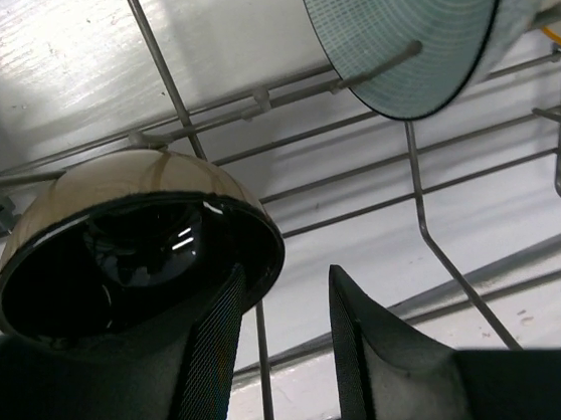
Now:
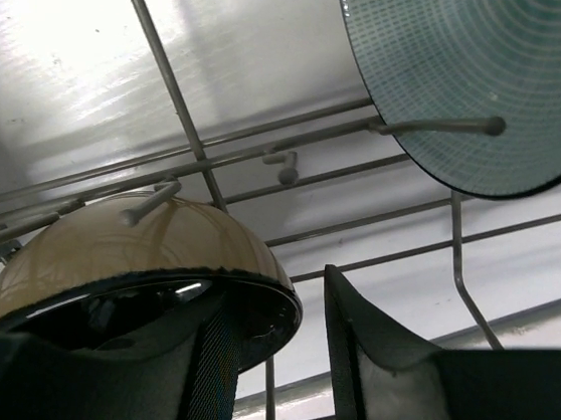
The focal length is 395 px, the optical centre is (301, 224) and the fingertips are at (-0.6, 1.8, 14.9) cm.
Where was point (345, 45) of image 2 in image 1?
[306, 21]
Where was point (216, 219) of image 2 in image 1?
[206, 166]
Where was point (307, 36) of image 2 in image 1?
[273, 19]
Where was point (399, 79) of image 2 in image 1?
[352, 43]
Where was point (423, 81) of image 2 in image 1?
[371, 43]
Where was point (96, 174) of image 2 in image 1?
[93, 145]
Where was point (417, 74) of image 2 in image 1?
[366, 38]
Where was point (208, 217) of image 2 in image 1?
[199, 165]
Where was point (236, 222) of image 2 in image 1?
[223, 171]
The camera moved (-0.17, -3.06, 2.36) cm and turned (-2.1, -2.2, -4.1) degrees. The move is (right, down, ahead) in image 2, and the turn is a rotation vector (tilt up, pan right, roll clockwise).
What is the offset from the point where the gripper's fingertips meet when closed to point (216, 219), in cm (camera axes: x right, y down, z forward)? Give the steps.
Match in image 1: (206, 166)
Lens distortion: small
With the camera's turn undone = (206, 166) rotated by (2.1, 2.2, 4.1) degrees = (226, 146)
Parallax in y = 146 - 219 = -73 px
Pixels from centre = 146 - 224 = -78 px
Depth = (focal length * move down - pixels from centre * move ahead) / parallax = (395 * (-3.06) - (-78) * 2.36) / (-73) = (-1208.7 - (-184.08)) / (-73) = -1024.62 / (-73) = 14.0 cm
Right of the camera = (x - centre x) * depth / focal length = (216 - 301) * 14.0 / 395 = -3.0 cm
Down from the camera = (y - centre y) * depth / focal length = (219 - 224) * 14.0 / 395 = -0.2 cm
Offset = (right, down, depth) - fingertips = (-3.0, -0.2, 14.0) - (-0.6, 1.8, 14.9) = (-2.4, -2.0, -0.9) cm
If I closed now, would that point be between the fingertips? no
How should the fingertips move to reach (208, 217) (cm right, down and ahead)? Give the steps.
Match in image 1: (199, 165)
Lens distortion: small
With the camera's turn undone = (199, 165) rotated by (2.1, 2.2, 4.1) degrees = (219, 144)
Parallax in y = 144 - 217 = -73 px
Pixels from centre = 144 - 224 = -80 px
Depth = (focal length * move down - pixels from centre * move ahead) / parallax = (395 * (-3.06) - (-80) * 2.36) / (-73) = (-1208.7 - (-188.8)) / (-73) = -1019.9 / (-73) = 14.0 cm
Right of the camera = (x - centre x) * depth / focal length = (208 - 301) * 14.0 / 395 = -3.3 cm
Down from the camera = (y - centre y) * depth / focal length = (217 - 224) * 14.0 / 395 = -0.2 cm
Offset = (right, down, depth) - fingertips = (-3.3, -0.2, 14.0) - (-0.6, 1.8, 14.9) = (-2.7, -2.0, -0.9) cm
If I closed now, would that point be between the fingertips? no
